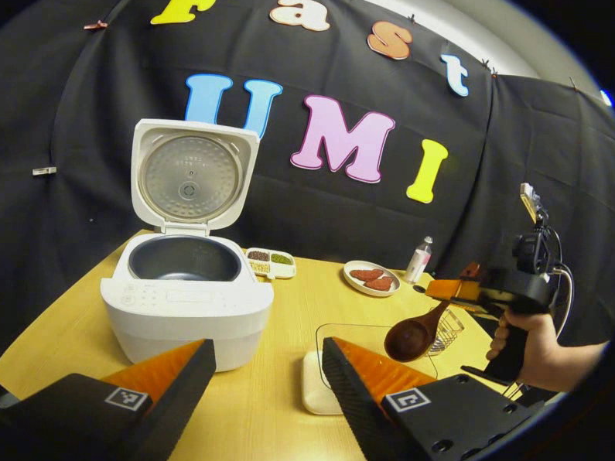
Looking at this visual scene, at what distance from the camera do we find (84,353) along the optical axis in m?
0.23

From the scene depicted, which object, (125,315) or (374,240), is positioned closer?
(125,315)

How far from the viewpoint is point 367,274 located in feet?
2.72

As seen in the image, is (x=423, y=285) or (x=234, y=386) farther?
(x=423, y=285)

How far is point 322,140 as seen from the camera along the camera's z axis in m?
0.81

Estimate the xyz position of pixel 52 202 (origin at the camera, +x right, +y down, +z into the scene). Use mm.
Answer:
(-923, -122, 538)

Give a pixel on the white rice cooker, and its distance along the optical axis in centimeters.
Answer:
(187, 309), 24.2 centimeters

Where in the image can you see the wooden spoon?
(411,340)

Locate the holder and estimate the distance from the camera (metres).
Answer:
[449, 325], 0.547 metres

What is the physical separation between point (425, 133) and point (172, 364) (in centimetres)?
109.7

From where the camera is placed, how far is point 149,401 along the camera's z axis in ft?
0.19

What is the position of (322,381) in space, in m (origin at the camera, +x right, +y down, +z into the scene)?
(0.038, 0.282, 0.339)

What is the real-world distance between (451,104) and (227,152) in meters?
1.02

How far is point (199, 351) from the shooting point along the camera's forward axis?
0.12m

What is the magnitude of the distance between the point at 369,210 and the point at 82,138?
3.810ft

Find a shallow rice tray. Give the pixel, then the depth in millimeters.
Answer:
(314, 385), 329 millimeters

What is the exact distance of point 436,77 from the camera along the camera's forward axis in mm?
766

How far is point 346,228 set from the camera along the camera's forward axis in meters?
0.97

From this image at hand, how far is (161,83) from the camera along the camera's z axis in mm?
603

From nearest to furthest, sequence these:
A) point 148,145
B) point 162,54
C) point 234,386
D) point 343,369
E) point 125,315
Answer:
point 343,369 < point 125,315 < point 234,386 < point 148,145 < point 162,54

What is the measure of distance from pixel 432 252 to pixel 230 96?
116.6 cm
